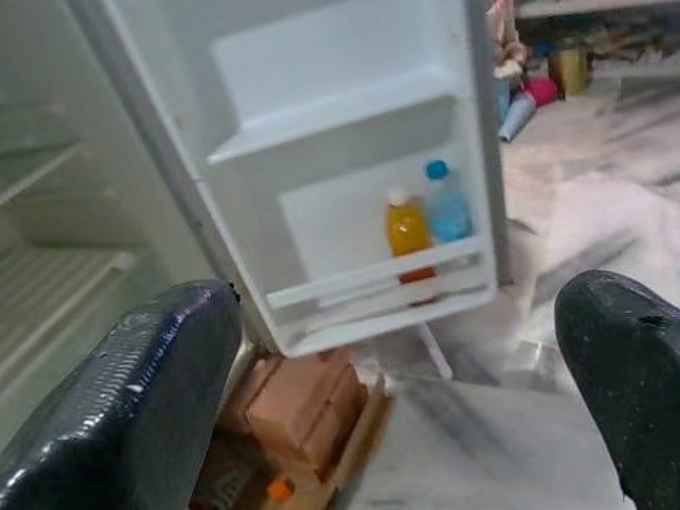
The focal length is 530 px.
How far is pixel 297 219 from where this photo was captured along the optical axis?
773 millimetres

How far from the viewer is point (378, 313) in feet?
2.650

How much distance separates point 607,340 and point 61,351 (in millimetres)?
754

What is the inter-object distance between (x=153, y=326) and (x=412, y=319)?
73.9cm

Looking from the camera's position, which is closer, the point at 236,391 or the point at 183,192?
the point at 183,192

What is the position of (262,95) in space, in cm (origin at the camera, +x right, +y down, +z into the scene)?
(-9.4, -19.8, 66.1)

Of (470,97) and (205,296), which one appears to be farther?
(470,97)

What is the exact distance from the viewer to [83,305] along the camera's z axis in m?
0.740

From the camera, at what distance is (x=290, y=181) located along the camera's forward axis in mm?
734

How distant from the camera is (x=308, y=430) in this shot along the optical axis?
0.876 meters

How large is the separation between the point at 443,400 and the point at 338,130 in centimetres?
58.3

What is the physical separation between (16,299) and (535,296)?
3.277ft

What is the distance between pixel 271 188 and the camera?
739 mm

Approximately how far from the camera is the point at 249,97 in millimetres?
663

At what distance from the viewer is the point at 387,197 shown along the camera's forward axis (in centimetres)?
74.4

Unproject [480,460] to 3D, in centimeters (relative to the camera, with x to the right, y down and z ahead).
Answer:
(24.7, 35.9, 88.8)

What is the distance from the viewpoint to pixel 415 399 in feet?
3.348

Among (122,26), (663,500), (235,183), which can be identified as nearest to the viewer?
(663,500)

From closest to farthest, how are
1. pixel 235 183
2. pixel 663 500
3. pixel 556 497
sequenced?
pixel 663 500, pixel 235 183, pixel 556 497

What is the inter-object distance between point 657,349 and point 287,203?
703 mm

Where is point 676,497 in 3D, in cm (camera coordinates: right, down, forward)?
(4.5, 3.3, 6.5)

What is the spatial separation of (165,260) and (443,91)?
503mm
